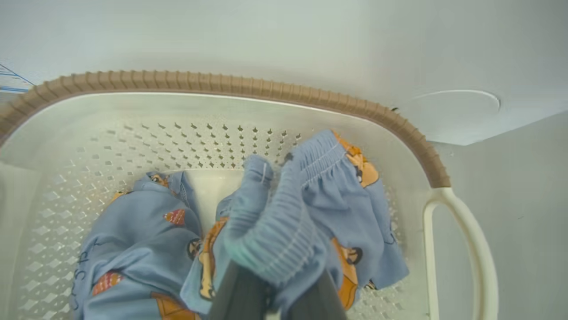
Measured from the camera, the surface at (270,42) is thirteen centimetres away.
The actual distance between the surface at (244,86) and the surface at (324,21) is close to six centimetres.
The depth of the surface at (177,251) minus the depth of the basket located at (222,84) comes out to three centimetres.
